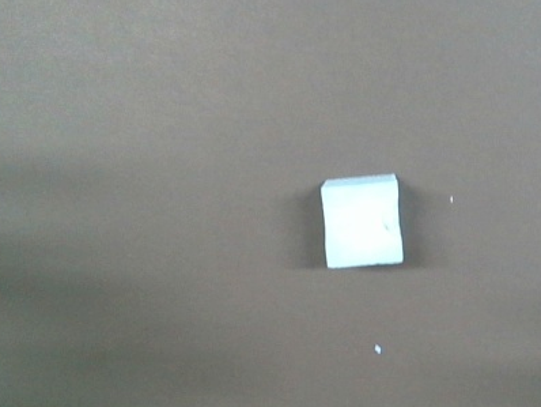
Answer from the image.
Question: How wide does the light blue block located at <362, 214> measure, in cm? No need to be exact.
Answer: ~5 cm

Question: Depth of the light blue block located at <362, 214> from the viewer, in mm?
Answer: ~391 mm

